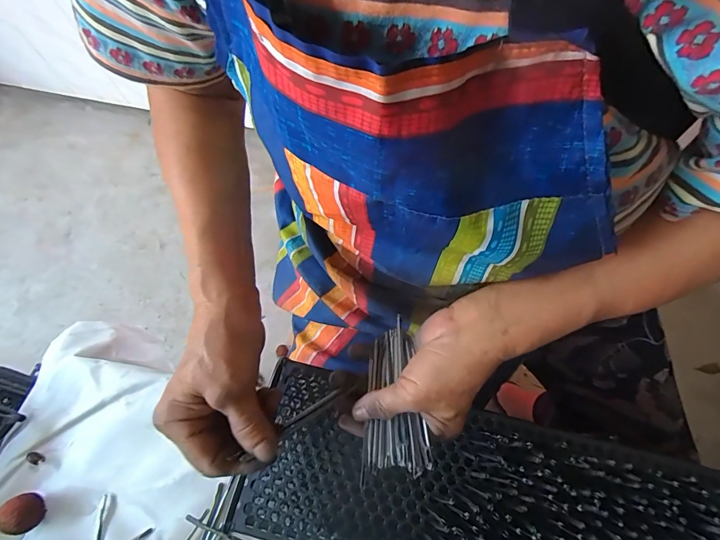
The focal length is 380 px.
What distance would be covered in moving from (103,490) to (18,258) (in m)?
1.133

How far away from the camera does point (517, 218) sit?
0.638 ft

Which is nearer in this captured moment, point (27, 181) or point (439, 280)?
point (439, 280)

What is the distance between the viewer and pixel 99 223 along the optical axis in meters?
1.208

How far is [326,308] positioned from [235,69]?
27.8 centimetres

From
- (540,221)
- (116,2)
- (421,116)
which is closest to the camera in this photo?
(421,116)

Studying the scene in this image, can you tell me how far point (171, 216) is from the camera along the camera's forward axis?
116.7 cm

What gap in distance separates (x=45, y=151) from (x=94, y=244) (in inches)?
14.98

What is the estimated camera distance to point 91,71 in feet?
4.343

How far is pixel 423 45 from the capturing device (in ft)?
0.554

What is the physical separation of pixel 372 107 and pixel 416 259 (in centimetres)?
15.9

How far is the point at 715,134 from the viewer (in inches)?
8.23

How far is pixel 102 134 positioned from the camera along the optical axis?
1305 millimetres

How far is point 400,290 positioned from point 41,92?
1666 mm

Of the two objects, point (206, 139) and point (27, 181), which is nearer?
point (206, 139)

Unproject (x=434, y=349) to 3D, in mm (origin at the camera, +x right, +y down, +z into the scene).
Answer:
(53, 57, 267)

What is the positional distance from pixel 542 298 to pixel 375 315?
0.688 ft

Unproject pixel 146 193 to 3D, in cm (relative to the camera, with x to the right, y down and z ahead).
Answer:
(-65.7, -23.2, 121.3)

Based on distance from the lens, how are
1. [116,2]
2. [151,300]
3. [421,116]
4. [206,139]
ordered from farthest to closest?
[151,300]
[206,139]
[116,2]
[421,116]

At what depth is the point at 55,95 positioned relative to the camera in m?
1.384

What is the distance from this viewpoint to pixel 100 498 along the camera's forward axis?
394 millimetres

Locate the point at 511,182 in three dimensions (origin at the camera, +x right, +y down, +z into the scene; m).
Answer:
(0.073, -0.041, 0.183)

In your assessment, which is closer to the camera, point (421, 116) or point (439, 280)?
point (421, 116)
